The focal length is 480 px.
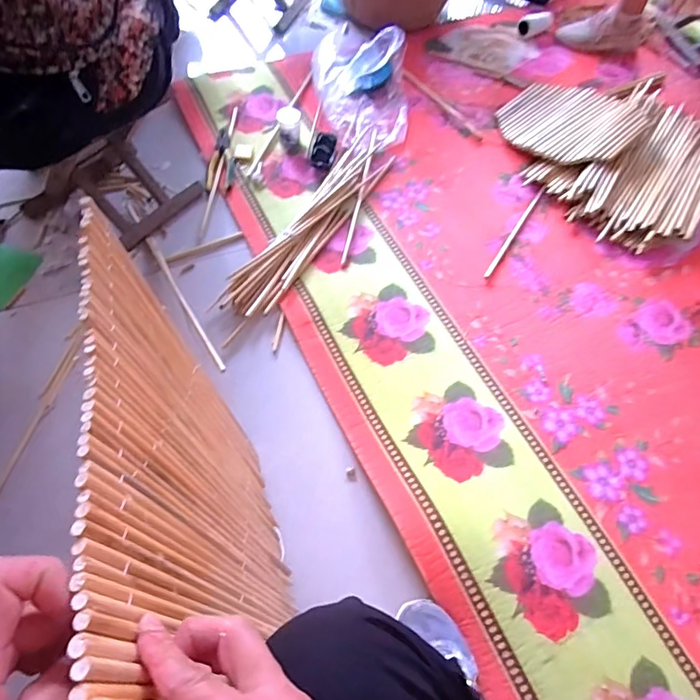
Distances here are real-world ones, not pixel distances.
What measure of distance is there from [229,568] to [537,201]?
991 millimetres

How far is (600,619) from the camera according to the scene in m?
0.658

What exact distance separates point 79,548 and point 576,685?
67.3 cm

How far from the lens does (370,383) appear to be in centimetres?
83.3

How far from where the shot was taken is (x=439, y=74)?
128.9cm

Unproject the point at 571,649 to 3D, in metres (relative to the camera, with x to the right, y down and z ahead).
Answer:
(0.295, 0.397, 0.635)

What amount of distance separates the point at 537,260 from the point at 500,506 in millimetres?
527

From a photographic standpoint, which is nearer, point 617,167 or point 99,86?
point 99,86

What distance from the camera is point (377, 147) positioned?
1.107 m

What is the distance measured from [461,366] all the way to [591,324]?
281 mm

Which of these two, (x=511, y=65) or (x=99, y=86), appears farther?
(x=511, y=65)

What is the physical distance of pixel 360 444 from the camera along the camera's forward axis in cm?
77.0

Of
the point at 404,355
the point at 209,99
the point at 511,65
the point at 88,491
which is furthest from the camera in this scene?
the point at 511,65

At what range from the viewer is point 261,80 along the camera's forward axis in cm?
126.0

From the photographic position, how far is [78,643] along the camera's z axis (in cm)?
19.4

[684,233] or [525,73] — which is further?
[525,73]

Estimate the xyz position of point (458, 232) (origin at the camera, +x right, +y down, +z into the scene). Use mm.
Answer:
(232, -249, 1016)

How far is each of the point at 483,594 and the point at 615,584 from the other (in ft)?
0.656

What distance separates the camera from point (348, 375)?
841mm

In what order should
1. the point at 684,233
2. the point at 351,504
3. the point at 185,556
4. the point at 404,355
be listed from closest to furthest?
the point at 185,556
the point at 351,504
the point at 404,355
the point at 684,233

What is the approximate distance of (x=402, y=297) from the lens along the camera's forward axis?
929 mm

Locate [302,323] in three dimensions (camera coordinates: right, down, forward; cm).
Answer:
(-8.9, -4.9, 88.6)

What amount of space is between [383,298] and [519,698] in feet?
2.129
